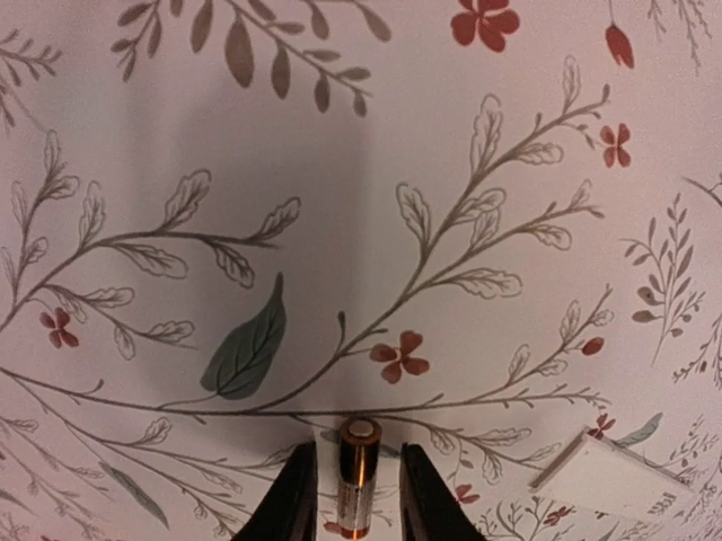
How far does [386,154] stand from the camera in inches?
2.93

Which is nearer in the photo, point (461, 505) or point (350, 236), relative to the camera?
point (350, 236)

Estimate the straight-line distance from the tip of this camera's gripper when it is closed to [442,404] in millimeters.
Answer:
27

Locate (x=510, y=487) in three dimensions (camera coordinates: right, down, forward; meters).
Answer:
(0.052, 0.076, 0.109)

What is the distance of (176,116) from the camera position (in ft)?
0.221

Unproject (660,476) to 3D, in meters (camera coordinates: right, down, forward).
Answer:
(0.143, 0.100, 0.124)

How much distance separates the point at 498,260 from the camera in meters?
0.084

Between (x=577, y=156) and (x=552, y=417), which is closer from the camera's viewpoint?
(x=577, y=156)

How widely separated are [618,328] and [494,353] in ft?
0.140

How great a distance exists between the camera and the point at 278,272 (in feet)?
0.259

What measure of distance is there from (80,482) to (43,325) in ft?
0.204

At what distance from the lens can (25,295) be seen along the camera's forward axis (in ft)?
0.241

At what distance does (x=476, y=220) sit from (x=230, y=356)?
0.207 feet

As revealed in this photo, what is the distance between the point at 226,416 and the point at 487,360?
2.66 inches

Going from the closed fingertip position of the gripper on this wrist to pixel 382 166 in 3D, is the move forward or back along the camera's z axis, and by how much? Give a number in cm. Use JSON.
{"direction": "back", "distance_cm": 1.8}

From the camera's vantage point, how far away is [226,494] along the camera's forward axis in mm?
97

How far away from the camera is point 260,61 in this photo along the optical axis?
0.066 meters

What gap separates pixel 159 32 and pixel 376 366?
0.088 meters

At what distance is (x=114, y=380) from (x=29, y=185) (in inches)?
2.09

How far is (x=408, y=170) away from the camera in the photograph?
0.076 metres

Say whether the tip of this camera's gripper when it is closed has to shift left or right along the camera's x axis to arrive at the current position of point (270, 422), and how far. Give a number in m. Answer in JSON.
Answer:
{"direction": "left", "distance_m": 0.022}

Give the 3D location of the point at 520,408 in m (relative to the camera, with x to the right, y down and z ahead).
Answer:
(0.046, 0.041, 0.098)

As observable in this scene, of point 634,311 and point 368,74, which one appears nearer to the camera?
point 368,74

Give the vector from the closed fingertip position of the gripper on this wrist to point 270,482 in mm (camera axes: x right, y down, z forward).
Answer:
(-26, 10, 4)

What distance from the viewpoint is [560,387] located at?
0.098 metres
